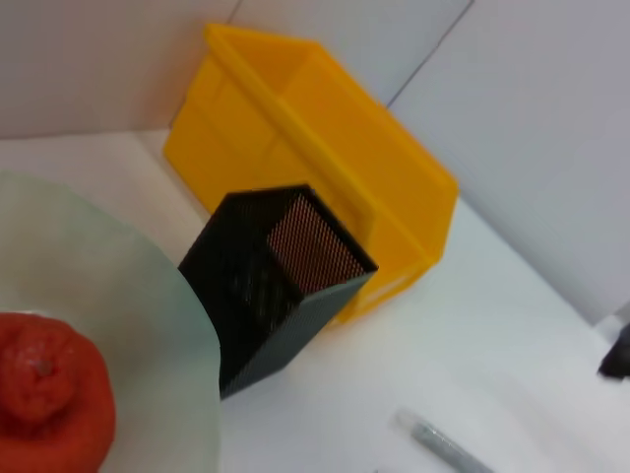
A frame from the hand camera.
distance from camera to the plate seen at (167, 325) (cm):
32
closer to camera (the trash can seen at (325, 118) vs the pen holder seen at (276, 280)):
pen holder
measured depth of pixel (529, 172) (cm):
76
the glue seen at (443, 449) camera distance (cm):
43
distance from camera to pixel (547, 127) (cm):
74
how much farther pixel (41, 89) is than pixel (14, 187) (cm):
8
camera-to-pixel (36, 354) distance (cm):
24
